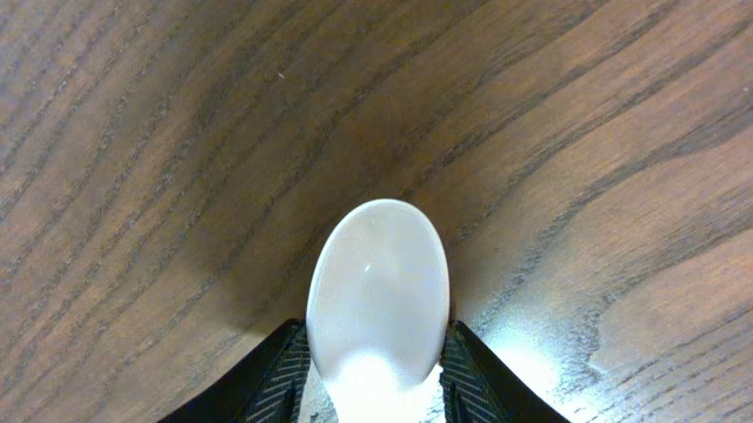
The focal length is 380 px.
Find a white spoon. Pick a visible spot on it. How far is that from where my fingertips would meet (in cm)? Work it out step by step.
Where the fingertips would meet: at (372, 350), depth ≈ 9.5 cm
White spoon: at (378, 310), depth ≈ 9.2 cm
Forward = object depth - fingertip depth = 9.2 - 9.5 = -0.3 cm
Right of the fingertips ≈ 0.1 cm
Down from the fingertips ≈ -1.0 cm
Distance = √(forward² + right² + down²) = √((-0.3)² + 0.1² + (-1.0)²) = 1.0 cm
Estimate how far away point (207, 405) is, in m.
0.061
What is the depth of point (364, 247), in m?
0.091
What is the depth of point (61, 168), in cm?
9.8
